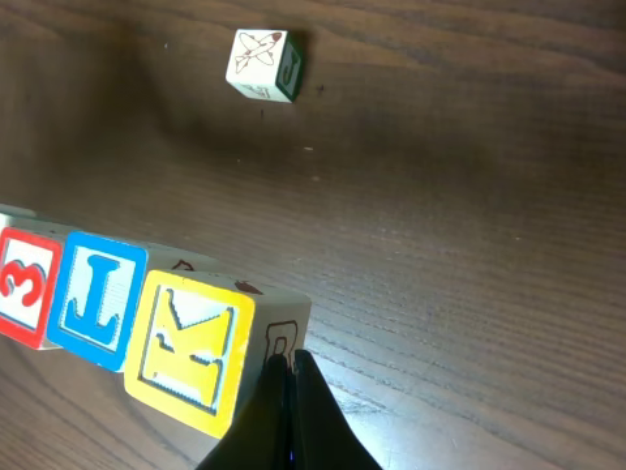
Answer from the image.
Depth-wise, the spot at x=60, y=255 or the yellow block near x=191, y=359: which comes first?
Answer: the yellow block near x=191, y=359
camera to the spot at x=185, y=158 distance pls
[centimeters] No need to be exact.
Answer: roughly 26 centimeters
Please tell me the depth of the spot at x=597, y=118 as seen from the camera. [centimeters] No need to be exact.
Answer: roughly 20 centimeters
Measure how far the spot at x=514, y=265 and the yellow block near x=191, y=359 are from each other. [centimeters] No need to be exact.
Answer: roughly 17 centimeters
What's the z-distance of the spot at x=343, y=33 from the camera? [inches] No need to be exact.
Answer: roughly 9 inches
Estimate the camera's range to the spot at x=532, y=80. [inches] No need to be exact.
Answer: roughly 8 inches
